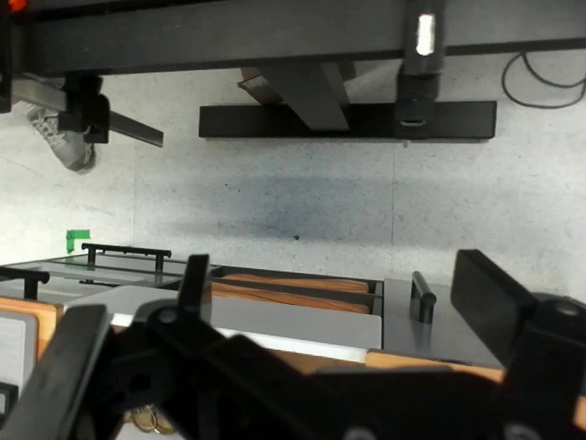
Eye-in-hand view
Operator: Who is nearer to the camera, pixel x=336, y=121 or the pale speckled floor at x=266, y=211?
Robot: Pixel x=336, y=121.
Operator: camera to the silver-grey control panel at x=14, y=332 distance pls
Robot: 46 centimeters.
Operator: Let me know the depth of the grey laced shoe at x=63, y=143.
Robot: 110 centimeters.
Operator: Straight-line distance, the pale speckled floor at x=266, y=211 to the grey laced shoe at x=63, y=143?
Robot: 55 centimeters.
Operator: Can you tell me which is farther away, pixel x=58, y=177 or pixel x=331, y=283?
Robot: Pixel x=58, y=177.
Operator: How far from the camera would you say pixel x=469, y=115 is?
Robot: 92 centimeters.
